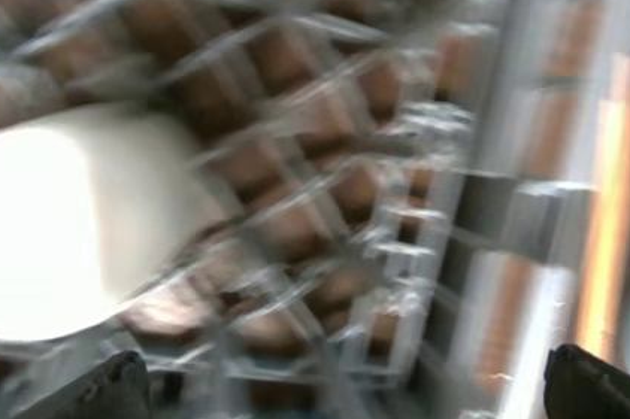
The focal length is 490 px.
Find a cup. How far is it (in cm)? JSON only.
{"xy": [39, 231], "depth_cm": 12.5}
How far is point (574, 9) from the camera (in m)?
0.191
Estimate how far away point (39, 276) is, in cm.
12.7
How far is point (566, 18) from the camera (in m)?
0.194
